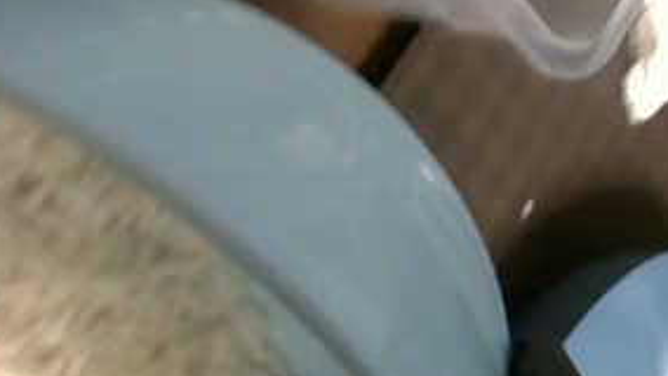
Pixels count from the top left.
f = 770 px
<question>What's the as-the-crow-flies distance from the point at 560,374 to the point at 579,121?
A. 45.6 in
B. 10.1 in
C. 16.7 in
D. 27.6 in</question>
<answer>B</answer>
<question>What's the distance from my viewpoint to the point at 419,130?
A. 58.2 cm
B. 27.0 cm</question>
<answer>B</answer>
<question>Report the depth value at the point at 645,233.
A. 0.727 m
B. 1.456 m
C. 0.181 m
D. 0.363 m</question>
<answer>D</answer>
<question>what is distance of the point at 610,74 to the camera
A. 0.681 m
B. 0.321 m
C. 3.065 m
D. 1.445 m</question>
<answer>B</answer>
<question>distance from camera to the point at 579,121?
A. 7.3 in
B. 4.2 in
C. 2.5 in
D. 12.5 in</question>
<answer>D</answer>
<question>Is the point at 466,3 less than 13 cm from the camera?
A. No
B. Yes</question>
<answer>A</answer>
